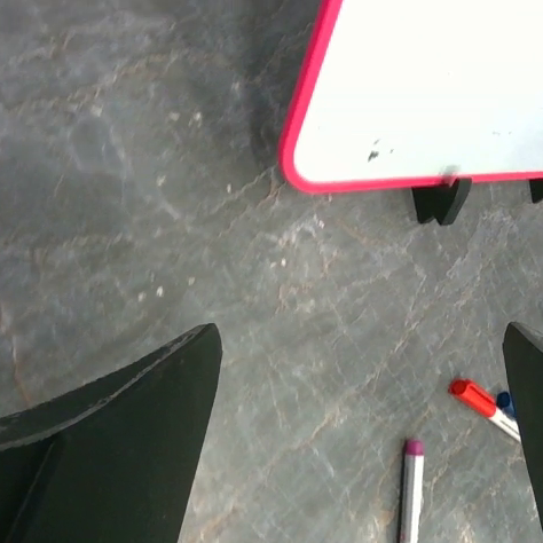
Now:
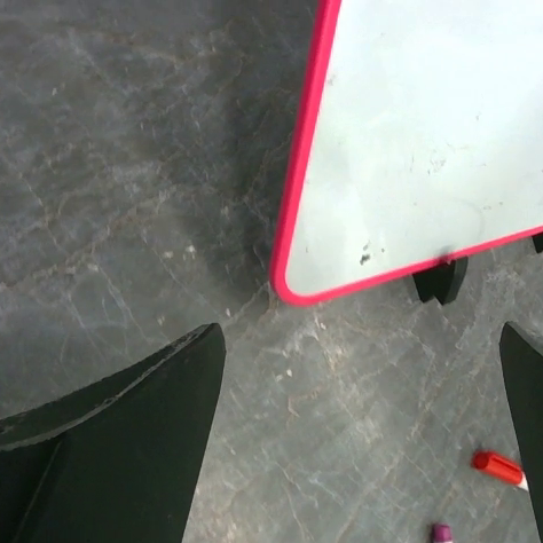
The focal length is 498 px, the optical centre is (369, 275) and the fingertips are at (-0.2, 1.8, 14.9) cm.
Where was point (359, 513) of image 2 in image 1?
[337, 414]
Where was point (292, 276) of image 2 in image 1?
[299, 159]
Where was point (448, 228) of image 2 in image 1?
[456, 146]
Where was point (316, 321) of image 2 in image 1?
[315, 217]
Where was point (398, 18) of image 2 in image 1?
out of view
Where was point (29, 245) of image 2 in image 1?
[30, 71]
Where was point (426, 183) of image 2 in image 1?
[441, 93]
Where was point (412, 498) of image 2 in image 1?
[389, 411]
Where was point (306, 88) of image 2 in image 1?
out of view
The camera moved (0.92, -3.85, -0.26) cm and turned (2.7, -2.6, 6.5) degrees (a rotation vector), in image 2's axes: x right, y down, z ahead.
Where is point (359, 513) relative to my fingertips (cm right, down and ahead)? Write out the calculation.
In image 1: (337, 414)
Lens distortion: small
With the camera's turn undone = (337, 414) rotated by (-2.7, 2.6, -6.5) degrees = (377, 441)
Parallax in y = 441 − 513 = -72 px
Pixels from centre = 441 − 275 = 166 px
Depth = (focal length × move down − pixels from centre × move ahead) / parallax = (498 × (-3.85) − 166 × (-0.26)) / (-72) = (-1917.3 − (-43.16)) / (-72) = -1874.14 / (-72) = 26.0 cm
Right of the camera = (x − centre x) × depth / focal length = (359 − 369) × 26.0 / 498 = -0.5 cm
Down from the camera = (y − centre y) × depth / focal length = (513 − 275) × 26.0 / 498 = 12.4 cm
From the fingertips = (right, down, depth) − fingertips = (-0.5, 12.4, 26.0) − (-0.2, 1.8, 14.9) = (-0.3, 10.6, 11.1) cm
Is that point where the fingertips would close? no
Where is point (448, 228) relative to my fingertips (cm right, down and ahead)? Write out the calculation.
In image 1: (456, 146)
Lens distortion: small
With the camera's turn undone = (456, 146) rotated by (-2.7, 2.6, -6.5) degrees = (464, 160)
Parallax in y = 160 − 228 = -68 px
Pixels from centre = 160 − 275 = -115 px
Depth = (focal length × move down − pixels from centre × move ahead) / parallax = (498 × (-3.85) − (-115) × (-0.26)) / (-68) = (-1917.3 − 29.9) / (-68) = -1947.2 / (-68) = 28.6 cm
Right of the camera = (x − centre x) × depth / focal length = (448 − 369) × 28.6 / 498 = 4.5 cm
Down from the camera = (y − centre y) × depth / focal length = (228 − 275) × 28.6 / 498 = -2.7 cm
From the fingertips = (right, down, depth) − fingertips = (4.5, -2.7, 28.6) − (-0.2, 1.8, 14.9) = (4.7, -4.5, 13.7) cm
Is that point where the fingertips would close? no
